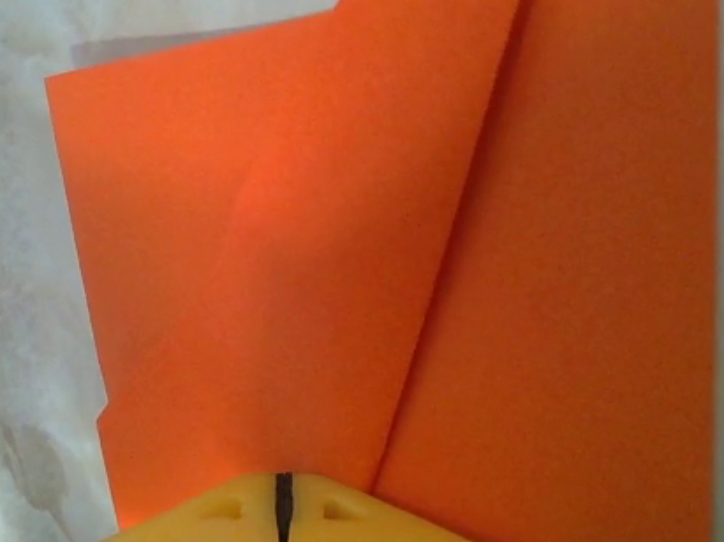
- How much distance lies between the paper @ 460,261 and the spot at 418,53, point to point in centimeters? Format: JSON
- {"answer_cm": 2.1}
